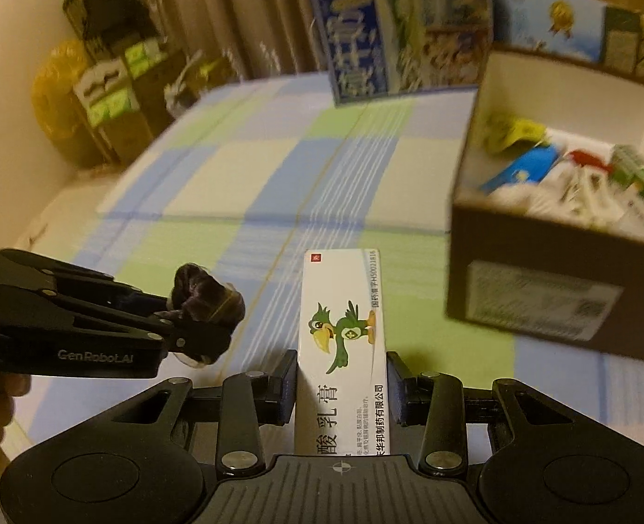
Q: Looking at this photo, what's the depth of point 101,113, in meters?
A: 1.079 meters
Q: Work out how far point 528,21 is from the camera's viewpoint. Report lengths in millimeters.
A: 371 millimeters
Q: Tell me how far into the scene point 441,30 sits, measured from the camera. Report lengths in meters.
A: 0.432 meters
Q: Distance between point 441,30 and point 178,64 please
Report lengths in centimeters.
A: 124.1 centimeters
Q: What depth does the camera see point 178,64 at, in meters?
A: 1.241 meters
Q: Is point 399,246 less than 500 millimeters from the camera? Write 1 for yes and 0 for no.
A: 1
